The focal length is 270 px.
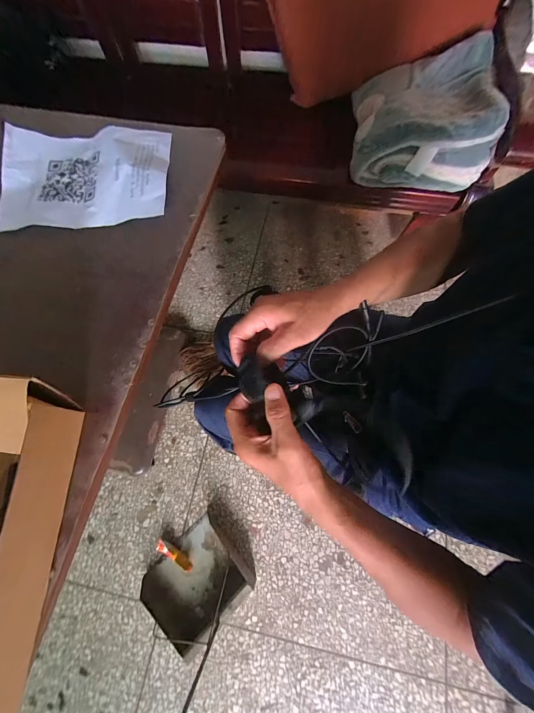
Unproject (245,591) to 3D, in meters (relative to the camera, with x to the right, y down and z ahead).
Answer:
(-0.061, 0.680, 0.782)

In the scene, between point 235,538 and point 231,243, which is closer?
point 235,538

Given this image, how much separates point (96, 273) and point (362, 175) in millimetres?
850

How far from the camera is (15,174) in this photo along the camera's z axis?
0.474 meters

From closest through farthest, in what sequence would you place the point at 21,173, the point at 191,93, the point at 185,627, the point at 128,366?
the point at 128,366, the point at 21,173, the point at 185,627, the point at 191,93

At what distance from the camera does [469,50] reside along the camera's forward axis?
77.2 cm

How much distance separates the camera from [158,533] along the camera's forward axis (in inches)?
35.62

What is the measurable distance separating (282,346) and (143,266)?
0.924 feet

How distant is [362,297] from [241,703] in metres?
1.179

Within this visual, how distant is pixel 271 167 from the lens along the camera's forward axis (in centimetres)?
94.5

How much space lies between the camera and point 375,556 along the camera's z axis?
0.915 ft

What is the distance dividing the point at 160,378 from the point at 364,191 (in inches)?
38.11

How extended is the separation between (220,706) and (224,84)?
2.249 meters

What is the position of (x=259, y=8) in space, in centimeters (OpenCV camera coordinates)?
(-2.7, -118.9, 92.4)

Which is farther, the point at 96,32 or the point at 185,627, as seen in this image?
the point at 96,32

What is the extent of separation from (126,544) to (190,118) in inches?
66.51

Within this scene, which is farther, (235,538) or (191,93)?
(191,93)

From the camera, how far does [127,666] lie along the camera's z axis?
2.655ft

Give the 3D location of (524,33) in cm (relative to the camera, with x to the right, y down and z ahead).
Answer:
(79.9, -100.1, 83.7)

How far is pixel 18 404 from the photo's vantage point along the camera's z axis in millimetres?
288

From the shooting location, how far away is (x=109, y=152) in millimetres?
477

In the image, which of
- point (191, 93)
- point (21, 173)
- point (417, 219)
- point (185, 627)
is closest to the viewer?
point (21, 173)

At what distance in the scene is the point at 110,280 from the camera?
422mm
